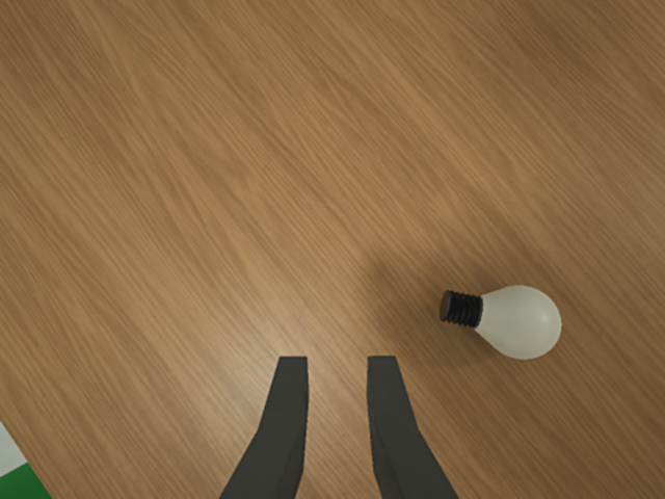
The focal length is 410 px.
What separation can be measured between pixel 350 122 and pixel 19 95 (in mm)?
202

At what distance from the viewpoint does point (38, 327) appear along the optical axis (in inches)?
9.28

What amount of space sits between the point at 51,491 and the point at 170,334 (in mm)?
108

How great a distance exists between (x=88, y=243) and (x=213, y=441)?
0.134m

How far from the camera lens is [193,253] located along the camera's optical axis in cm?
23.5

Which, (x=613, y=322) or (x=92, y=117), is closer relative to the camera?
(x=613, y=322)

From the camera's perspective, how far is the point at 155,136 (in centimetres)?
24.2

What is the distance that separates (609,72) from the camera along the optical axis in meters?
0.231

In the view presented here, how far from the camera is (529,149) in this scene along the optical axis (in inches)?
9.04

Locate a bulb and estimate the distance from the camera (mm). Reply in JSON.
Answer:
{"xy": [507, 319], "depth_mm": 191}

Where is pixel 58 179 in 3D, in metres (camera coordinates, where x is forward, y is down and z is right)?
(0.242, -0.042, -0.162)

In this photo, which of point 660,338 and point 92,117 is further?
point 92,117

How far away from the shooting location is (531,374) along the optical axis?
22.0 centimetres

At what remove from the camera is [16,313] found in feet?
0.778

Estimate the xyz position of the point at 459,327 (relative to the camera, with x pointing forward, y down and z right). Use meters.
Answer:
(0.224, 0.043, 0.070)

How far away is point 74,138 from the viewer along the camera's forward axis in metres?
0.244

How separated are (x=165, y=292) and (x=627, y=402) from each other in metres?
0.258
